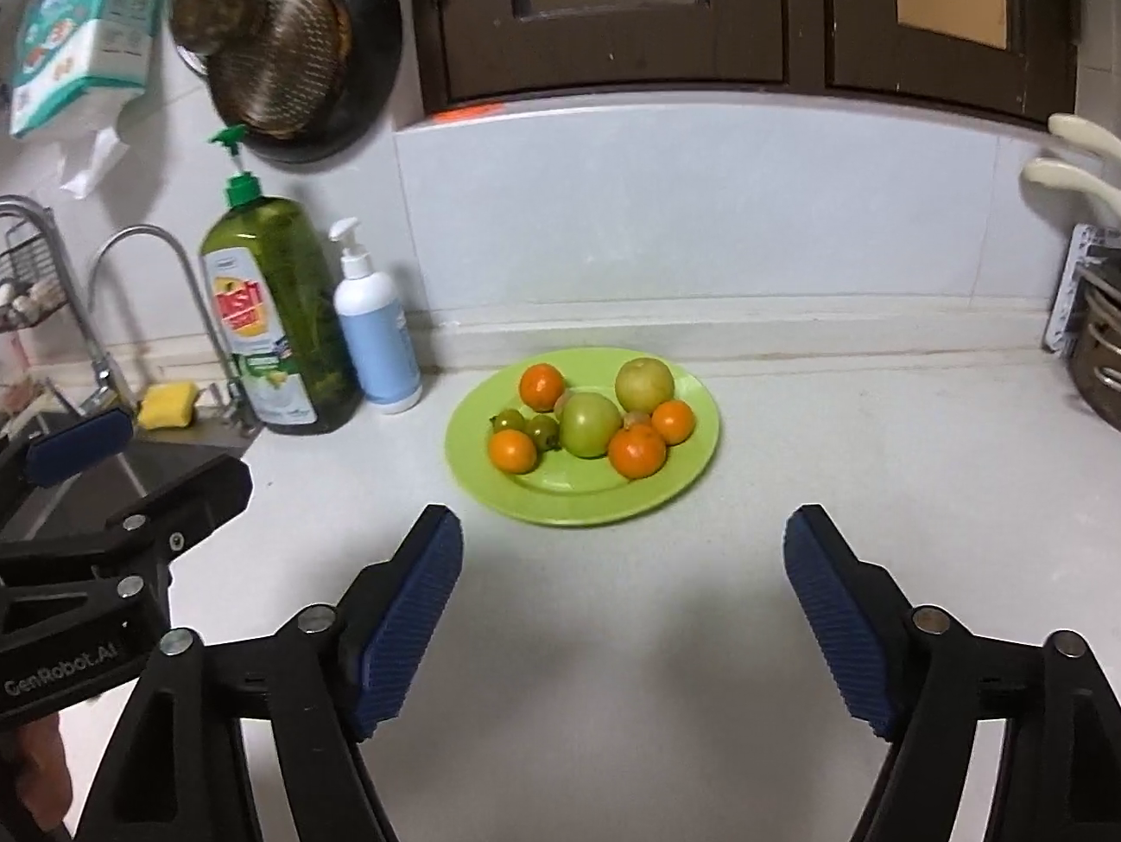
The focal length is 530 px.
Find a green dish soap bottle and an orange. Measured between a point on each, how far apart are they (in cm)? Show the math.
Green dish soap bottle: pixel (262, 255), depth: about 35.8 cm
Orange: pixel (637, 450), depth: about 37.0 cm
Difference in the image plane: about 34.0 cm
Depth difference = 37.0 - 35.8 = 1.2 cm
Straight-line distance = sqrt(difference in the image plane^2 + depth difference^2) = sqrt(34.0^2 + 1.2^2) = 34.0 cm
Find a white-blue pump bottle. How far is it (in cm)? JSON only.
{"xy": [368, 306], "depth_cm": 41.8}
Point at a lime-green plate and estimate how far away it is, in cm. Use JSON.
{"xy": [570, 489], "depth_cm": 38.0}
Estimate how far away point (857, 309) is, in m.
0.51
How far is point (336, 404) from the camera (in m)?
0.46
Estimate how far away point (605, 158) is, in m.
0.44
